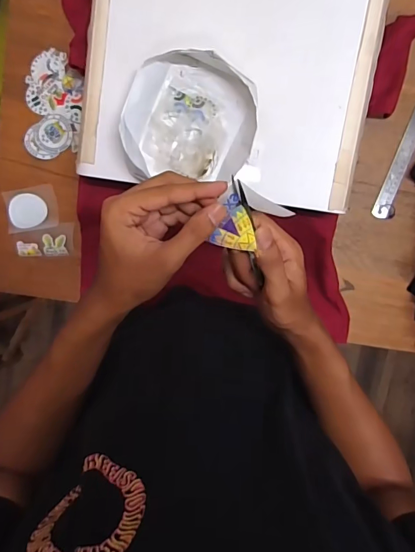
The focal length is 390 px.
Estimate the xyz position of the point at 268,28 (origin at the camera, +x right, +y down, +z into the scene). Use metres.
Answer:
(0.084, -0.343, 0.547)

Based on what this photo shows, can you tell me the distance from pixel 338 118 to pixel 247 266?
327 millimetres

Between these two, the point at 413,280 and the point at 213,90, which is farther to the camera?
the point at 413,280

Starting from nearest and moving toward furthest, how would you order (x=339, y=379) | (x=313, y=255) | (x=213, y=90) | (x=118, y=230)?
1. (x=118, y=230)
2. (x=339, y=379)
3. (x=213, y=90)
4. (x=313, y=255)

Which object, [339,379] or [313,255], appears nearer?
[339,379]

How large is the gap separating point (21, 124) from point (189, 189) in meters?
0.558

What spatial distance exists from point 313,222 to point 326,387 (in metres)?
0.337

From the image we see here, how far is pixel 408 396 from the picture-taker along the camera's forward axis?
1645 millimetres

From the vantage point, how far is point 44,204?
0.735 meters

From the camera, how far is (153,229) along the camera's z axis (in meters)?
0.358

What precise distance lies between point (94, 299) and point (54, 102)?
531 millimetres

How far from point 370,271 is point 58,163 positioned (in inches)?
24.66

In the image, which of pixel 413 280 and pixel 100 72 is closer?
pixel 100 72

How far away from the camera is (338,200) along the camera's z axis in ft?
1.906

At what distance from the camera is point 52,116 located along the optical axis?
28.09 inches

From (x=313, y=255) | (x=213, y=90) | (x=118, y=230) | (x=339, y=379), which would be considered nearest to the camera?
(x=118, y=230)

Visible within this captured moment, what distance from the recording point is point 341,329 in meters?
0.763

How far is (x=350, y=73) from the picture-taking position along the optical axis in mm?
554

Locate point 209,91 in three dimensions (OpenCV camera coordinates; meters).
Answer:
(0.003, -0.258, 0.550)

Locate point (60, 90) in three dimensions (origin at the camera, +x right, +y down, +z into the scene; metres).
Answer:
(-0.265, -0.335, 0.710)

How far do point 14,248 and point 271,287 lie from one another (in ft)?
1.905

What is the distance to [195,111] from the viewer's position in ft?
1.789

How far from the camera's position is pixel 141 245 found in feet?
1.064
